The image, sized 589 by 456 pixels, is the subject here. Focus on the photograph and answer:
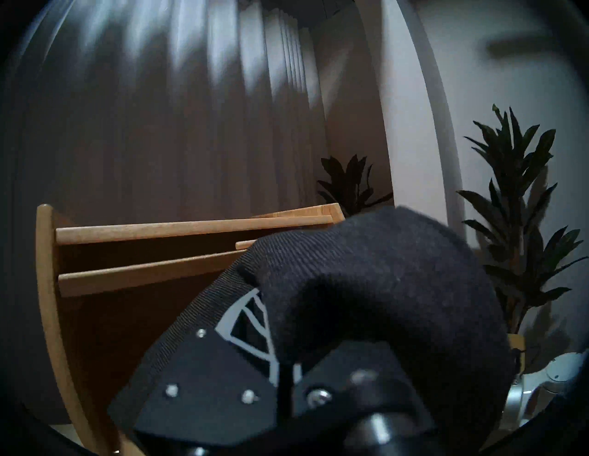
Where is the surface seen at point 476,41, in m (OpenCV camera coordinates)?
(1.222, -1.228, 1.066)

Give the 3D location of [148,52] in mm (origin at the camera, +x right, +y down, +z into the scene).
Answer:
(-724, -883, 933)

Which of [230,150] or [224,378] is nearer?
[224,378]

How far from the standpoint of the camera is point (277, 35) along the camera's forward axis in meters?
1.566

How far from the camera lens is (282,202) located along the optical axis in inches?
55.16

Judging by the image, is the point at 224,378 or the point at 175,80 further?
the point at 175,80

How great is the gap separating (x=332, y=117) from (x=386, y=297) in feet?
6.644

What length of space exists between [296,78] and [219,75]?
0.697 m

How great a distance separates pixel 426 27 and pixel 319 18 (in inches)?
43.97

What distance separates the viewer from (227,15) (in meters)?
1.285

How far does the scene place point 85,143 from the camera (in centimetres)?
74.5

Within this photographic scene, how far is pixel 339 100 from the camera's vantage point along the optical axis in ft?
5.890

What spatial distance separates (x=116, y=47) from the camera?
0.814 m

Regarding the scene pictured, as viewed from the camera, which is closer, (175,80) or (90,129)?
(90,129)

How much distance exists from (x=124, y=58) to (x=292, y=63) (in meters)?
1.230

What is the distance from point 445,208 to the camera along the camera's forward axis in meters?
0.838

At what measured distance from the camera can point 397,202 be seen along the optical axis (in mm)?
944

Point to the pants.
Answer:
[382,280]
